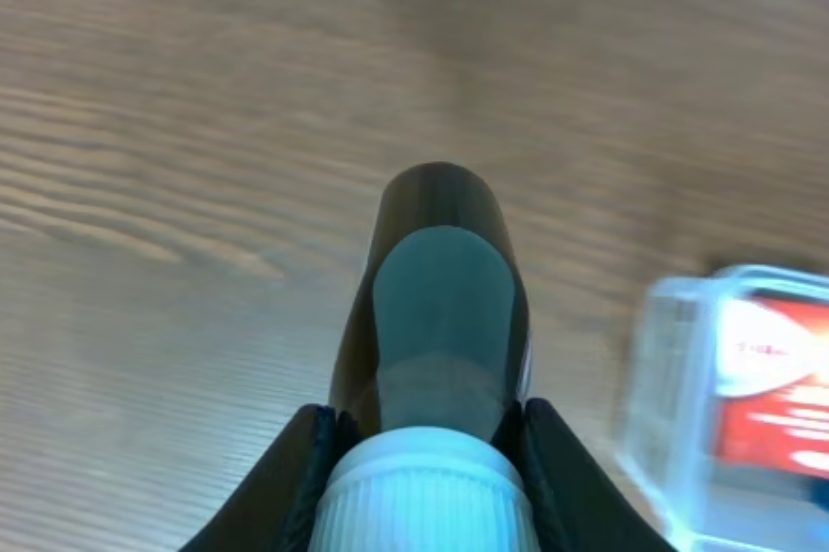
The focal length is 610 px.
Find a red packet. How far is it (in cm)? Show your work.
Pixel: (788, 352)
Endpoints: (779, 467), (793, 303)
Size in pixels = √((793 - 779)² + (467 - 303)²) = 165 px
Real size ≈ 8.3 cm
Distance from the camera = focal length · real size / size in pixels = 610 · 8.3 / 165 = 30.7 cm
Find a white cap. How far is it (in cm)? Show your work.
Pixel: (426, 498)
Endpoints: (327, 490), (522, 490)
Size in pixels = 522 - 327 = 195 px
Real size ≈ 2.3 cm
Distance from the camera = focal length · real size / size in pixels = 610 · 2.3 / 195 = 7.2 cm
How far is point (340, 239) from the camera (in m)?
0.35
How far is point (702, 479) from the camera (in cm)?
34.4
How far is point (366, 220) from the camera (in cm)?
34.7
